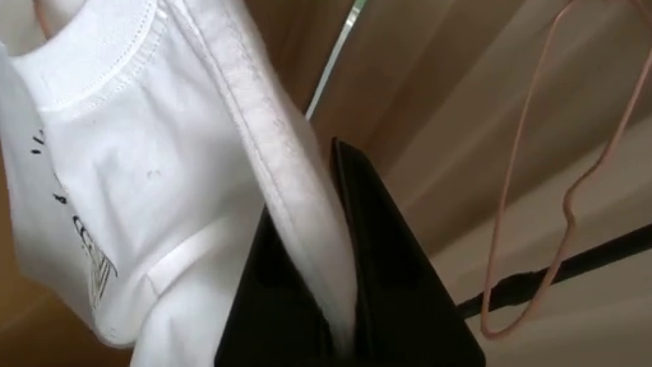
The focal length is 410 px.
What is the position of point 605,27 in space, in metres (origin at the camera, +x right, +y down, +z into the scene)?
(0.316, -0.178, 0.489)

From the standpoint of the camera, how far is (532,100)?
0.596 meters

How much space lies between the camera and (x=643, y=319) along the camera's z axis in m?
0.698

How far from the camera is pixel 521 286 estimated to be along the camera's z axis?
466 mm

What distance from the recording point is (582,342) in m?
0.811

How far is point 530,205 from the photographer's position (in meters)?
0.652

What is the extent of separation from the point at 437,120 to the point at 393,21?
16.6 cm

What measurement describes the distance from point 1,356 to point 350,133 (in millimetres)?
975

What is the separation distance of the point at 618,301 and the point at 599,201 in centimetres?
19.8

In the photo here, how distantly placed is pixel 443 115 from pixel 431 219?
0.910 ft

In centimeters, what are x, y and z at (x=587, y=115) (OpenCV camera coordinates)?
(33.1, -8.8, 54.9)

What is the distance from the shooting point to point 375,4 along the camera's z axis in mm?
597

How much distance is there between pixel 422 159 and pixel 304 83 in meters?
0.273

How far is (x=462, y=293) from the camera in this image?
3.200ft

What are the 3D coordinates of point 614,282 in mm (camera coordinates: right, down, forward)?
(445, 153, 679)

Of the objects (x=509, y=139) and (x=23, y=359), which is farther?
(x=23, y=359)

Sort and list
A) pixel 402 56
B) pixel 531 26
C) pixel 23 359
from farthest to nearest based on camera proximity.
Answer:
pixel 23 359 > pixel 402 56 > pixel 531 26

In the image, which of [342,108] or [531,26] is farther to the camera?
[342,108]

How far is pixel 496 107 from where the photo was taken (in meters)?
0.639

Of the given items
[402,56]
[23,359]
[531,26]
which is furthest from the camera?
[23,359]

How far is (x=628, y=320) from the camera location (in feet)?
2.355

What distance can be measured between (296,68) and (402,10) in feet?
0.959
